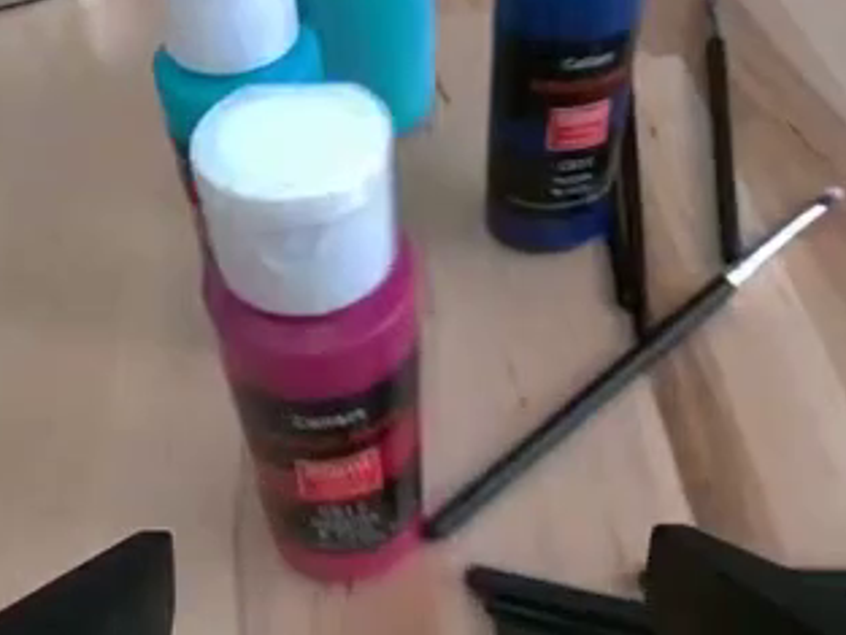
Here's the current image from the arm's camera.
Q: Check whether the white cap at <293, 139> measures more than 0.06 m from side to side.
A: No.
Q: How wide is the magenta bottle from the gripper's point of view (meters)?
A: ~0.031 m.
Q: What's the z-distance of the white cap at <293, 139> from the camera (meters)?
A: ~0.115 m.
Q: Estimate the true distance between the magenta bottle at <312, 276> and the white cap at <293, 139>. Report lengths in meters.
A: ~0.018 m.
